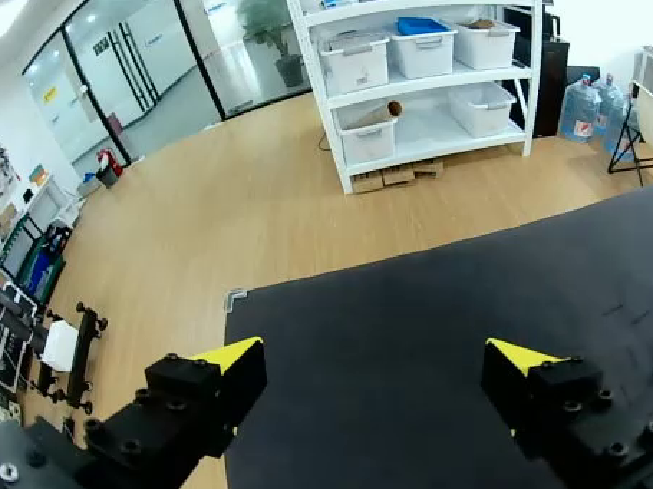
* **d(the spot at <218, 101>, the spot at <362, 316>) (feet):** 10
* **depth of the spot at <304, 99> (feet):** 9
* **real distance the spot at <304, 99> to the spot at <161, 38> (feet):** 5
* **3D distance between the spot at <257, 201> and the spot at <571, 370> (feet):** 6
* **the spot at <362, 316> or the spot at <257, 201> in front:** spot at <362, 316>
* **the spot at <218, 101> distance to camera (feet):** 9
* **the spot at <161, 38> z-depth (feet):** 7
